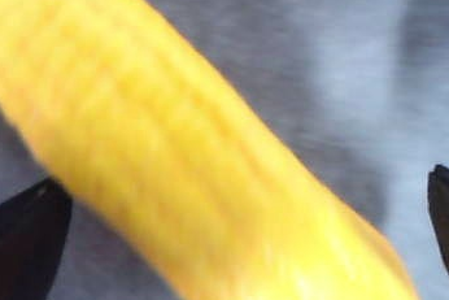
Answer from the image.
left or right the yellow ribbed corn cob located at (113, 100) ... left
